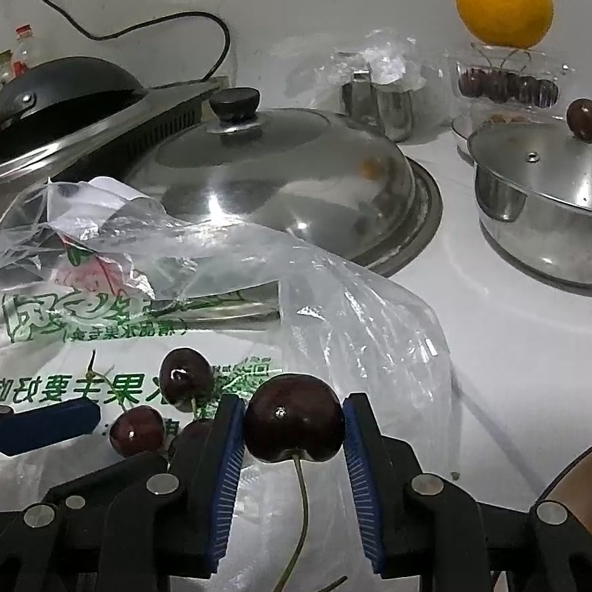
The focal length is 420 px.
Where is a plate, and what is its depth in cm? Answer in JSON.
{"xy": [582, 475], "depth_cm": 11.1}
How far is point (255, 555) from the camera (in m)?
0.139
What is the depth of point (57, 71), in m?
0.452
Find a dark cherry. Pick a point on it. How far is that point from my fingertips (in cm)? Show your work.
Where the fingertips would meet: at (295, 412), depth ≈ 12.9 cm
Dark cherry: at (292, 416), depth ≈ 11.0 cm
Forward = object depth - fingertip depth = 11.0 - 12.9 = -1.9 cm
Right of the fingertips ≈ -0.1 cm
Down from the fingertips ≈ -0.4 cm
Total distance = √(forward² + right² + down²) = √((-1.9)² + (-0.1)² + (-0.4)²) = 1.9 cm
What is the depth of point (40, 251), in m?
0.246
